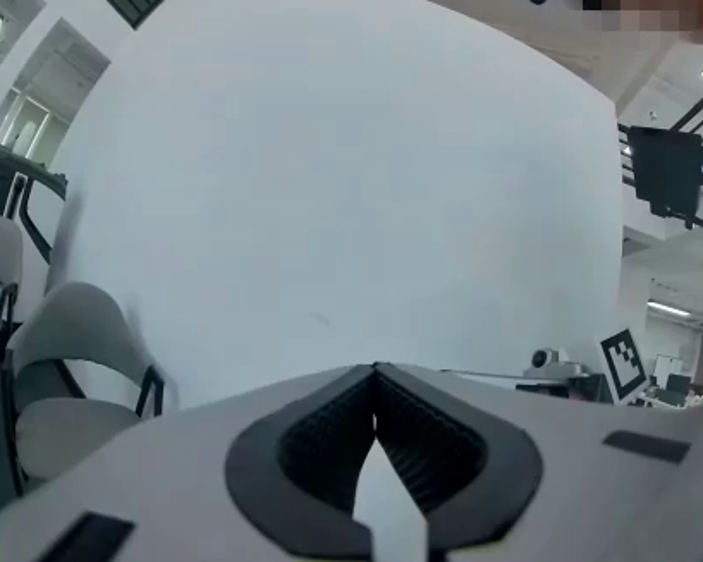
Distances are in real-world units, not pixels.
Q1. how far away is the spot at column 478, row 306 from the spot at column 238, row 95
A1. It's about 125.7 centimetres.

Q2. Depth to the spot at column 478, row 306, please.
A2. The depth is 64.6 centimetres.

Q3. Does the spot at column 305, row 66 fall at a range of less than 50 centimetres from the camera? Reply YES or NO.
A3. NO.

